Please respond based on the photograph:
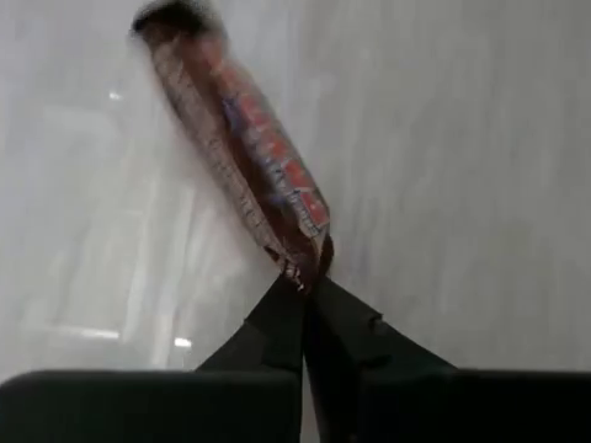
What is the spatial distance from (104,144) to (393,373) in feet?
0.352

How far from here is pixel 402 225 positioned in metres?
0.126

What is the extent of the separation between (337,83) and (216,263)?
73mm

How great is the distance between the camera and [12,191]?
0.373 ft

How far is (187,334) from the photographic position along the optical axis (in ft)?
0.361

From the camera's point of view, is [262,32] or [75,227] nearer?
[75,227]

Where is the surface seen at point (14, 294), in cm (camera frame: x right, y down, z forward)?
(-8.0, 2.1, 10.6)

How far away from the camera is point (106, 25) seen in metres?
0.132

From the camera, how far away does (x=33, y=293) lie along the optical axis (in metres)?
0.107

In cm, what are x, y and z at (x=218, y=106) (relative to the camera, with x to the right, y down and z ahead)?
(-2.2, -3.2, 11.0)

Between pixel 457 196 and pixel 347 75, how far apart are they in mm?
54

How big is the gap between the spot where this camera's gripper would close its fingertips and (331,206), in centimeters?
3.1

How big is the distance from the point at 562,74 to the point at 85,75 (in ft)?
0.537

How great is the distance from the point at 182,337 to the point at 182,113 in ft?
0.212

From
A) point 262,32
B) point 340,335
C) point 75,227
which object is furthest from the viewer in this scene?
point 262,32

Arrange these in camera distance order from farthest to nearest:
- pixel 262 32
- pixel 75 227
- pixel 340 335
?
pixel 262 32 > pixel 75 227 > pixel 340 335

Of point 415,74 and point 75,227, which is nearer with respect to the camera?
point 75,227

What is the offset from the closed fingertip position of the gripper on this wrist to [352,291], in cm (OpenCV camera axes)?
(1.5, 0.0, 0.9)

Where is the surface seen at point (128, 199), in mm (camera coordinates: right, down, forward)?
(-51, -7, 117)

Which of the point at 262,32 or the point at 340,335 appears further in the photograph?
the point at 262,32

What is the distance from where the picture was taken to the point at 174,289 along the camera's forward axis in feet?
0.369

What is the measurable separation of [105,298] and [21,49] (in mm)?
89

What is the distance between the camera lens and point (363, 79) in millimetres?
138

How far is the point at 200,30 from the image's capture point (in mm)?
116

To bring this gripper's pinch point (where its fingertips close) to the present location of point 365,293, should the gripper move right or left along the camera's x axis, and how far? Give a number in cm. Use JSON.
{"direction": "right", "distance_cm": 1.9}

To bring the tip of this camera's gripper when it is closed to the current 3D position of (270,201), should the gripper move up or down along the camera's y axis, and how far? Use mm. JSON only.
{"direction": "up", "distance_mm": 26}

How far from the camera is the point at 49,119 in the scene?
4.75 inches
